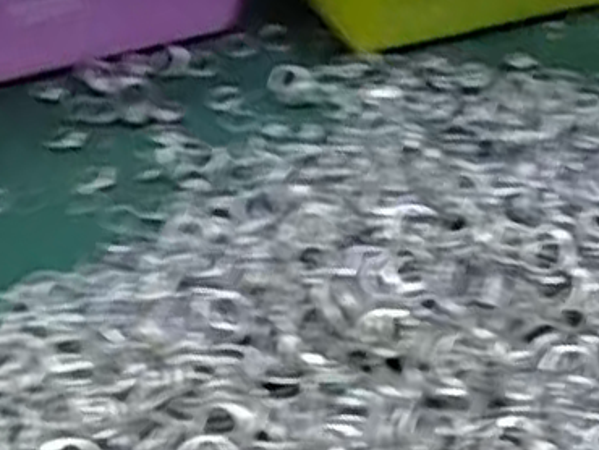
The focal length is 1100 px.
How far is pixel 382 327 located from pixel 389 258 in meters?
0.040

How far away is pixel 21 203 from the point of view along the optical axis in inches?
24.08

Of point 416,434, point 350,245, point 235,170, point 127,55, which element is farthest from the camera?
point 127,55

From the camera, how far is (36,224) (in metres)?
0.597

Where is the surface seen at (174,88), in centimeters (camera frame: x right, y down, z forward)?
(-7.8, -8.4, 69.1)

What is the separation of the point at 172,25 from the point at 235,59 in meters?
0.047

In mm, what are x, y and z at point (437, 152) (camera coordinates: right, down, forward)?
(76, -39, 604)

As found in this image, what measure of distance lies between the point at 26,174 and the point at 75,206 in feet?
0.147

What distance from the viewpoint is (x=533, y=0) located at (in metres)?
0.778

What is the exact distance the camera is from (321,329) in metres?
0.443

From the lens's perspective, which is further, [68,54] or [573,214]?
[68,54]

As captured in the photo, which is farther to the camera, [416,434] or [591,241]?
[591,241]

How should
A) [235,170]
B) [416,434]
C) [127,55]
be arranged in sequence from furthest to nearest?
[127,55] > [235,170] > [416,434]

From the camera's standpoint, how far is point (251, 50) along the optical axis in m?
0.745

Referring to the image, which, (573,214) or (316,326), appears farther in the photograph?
(573,214)

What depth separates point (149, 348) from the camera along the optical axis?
432mm

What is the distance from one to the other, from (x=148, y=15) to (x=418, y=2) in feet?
0.618

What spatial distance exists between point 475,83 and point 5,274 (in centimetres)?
31.9

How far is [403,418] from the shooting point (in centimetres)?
41.4

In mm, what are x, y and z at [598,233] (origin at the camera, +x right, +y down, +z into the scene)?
(136, 4, 500)

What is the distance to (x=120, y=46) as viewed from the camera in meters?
0.731

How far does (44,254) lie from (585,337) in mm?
278

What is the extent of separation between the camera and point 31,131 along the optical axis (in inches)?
26.38
